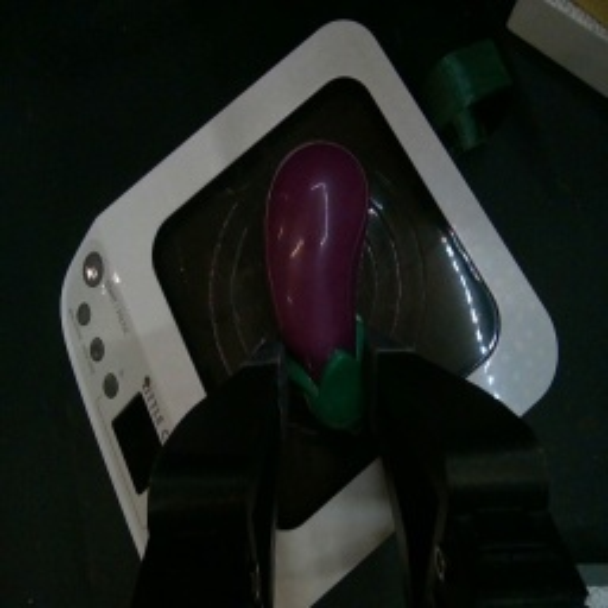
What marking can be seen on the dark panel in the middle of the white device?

Faint concentric rings are marked on the dark panel.

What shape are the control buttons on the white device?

Round

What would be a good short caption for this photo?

A black gripper reaches around a purple toy eggplant over a toy cooktop.

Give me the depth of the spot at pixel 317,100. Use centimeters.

17.9

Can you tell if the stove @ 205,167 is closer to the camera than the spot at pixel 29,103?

yes

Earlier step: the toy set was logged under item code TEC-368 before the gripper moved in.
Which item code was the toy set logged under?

TEC-368

